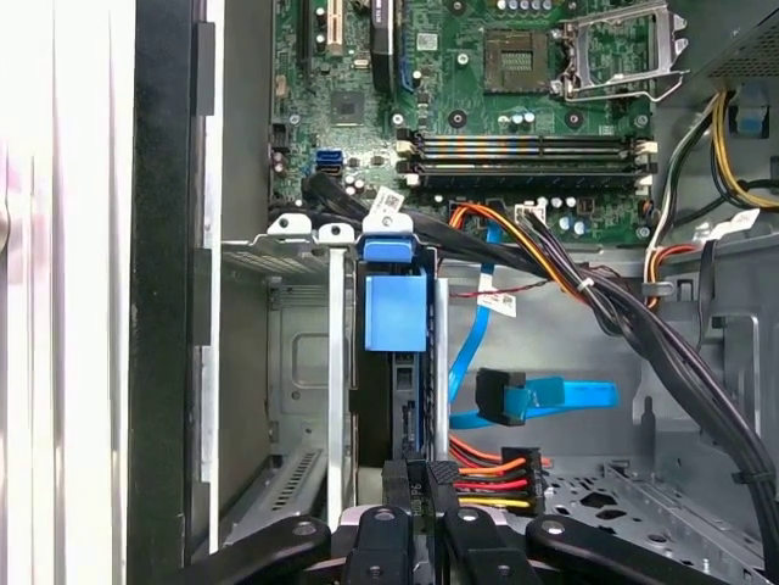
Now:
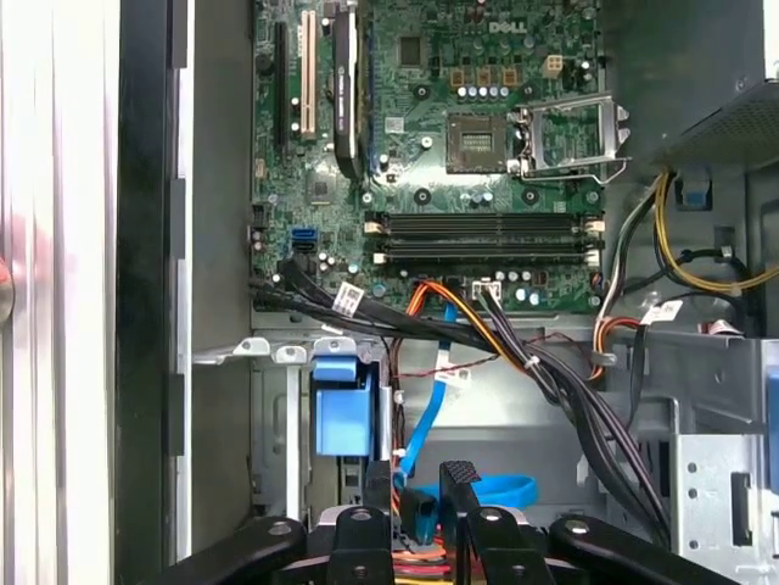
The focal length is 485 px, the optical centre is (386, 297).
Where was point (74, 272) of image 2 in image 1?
[76, 203]
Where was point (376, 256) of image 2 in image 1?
[410, 177]
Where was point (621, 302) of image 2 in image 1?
[670, 237]
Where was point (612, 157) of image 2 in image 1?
[667, 71]
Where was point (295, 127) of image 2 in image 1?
[320, 39]
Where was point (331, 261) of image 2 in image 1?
[359, 184]
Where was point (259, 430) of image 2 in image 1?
[277, 374]
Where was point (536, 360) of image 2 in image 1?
[590, 281]
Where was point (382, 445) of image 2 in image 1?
[438, 346]
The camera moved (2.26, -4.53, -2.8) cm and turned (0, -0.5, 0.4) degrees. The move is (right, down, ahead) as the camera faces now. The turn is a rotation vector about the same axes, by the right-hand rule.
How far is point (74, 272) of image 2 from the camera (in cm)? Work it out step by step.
In image 1: (76, 203)
Lens distortion: small
With the camera's turn undone = (76, 203) rotated by (0, 0.5, -0.4) degrees = (81, 206)
Disparity in y = 206 - 272 = -66 px
Pixels from centre = 206 - 297 = -91 px
Depth = (focal length * move down - pixels from centre * move ahead) / disparity = (485 * (-4.53) - (-91) * (-2.8)) / (-66) = (-2197.05 - 254.8) / (-66) = -2451.85 / (-66) = 37.1 cm
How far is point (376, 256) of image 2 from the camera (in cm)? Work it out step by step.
In image 1: (410, 177)
Lens distortion: small
With the camera's turn undone = (410, 177) rotated by (0, 0.5, -0.4) degrees = (413, 177)
Disparity in y = 177 - 256 = -79 px
Pixels from centre = 177 - 297 = -120 px
Depth = (focal length * move down - pixels from centre * move ahead) / disparity = (485 * (-4.53) - (-120) * (-2.8)) / (-79) = (-2197.05 - 336) / (-79) = -2533.05 / (-79) = 32.1 cm
